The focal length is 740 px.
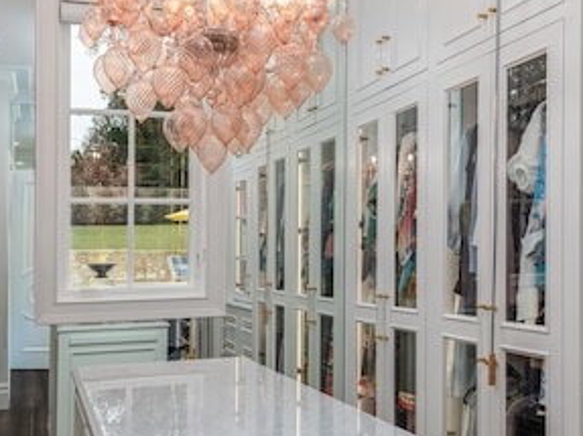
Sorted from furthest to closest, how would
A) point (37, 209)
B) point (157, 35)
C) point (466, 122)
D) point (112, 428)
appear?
point (37, 209)
point (466, 122)
point (157, 35)
point (112, 428)

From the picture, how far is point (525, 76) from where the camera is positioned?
92.3 inches

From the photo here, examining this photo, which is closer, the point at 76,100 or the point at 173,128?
the point at 173,128

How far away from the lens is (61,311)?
11.1 feet

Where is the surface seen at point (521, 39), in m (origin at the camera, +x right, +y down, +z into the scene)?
(0.71, -0.55, 2.34)

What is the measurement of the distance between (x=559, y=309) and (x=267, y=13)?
1.17 meters

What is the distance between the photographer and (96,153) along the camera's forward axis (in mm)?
3504

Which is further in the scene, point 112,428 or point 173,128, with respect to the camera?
point 173,128

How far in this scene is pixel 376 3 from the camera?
3428mm

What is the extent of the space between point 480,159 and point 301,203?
139 centimetres

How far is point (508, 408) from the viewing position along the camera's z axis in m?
2.38

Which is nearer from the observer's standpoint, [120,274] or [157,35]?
[157,35]

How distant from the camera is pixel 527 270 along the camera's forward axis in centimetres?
231

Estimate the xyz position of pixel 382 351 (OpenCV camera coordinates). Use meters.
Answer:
(0.40, 0.59, 3.26)

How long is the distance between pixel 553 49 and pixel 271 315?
2130 millimetres

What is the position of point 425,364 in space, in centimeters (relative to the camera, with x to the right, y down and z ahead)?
(52, 57, 289)

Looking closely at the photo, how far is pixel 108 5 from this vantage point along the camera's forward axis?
206 centimetres

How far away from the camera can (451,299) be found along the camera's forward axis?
275 cm

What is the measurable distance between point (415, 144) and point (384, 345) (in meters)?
0.88

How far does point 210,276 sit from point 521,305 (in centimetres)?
175

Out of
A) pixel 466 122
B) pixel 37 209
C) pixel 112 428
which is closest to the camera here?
pixel 112 428

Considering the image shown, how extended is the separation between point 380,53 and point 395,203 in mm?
691

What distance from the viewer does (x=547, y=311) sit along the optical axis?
2187 mm
